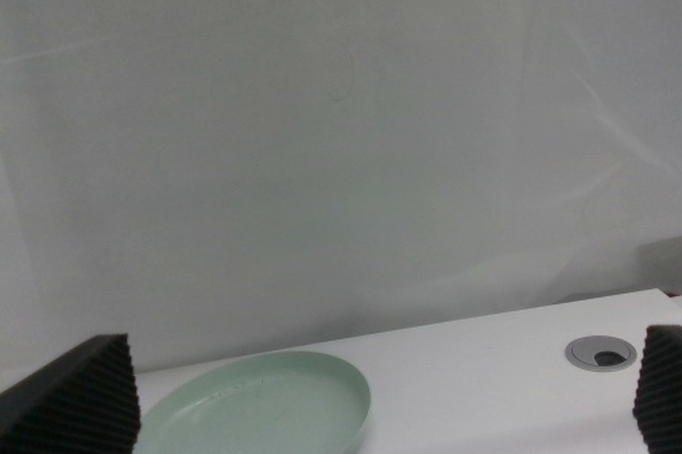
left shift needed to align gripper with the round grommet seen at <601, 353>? no
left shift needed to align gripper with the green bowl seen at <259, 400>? yes
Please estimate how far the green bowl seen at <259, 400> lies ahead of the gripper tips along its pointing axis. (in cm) 32.8 cm along the approach axis.
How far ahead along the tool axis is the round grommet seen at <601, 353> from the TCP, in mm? The round grommet seen at <601, 353>: 342 mm.
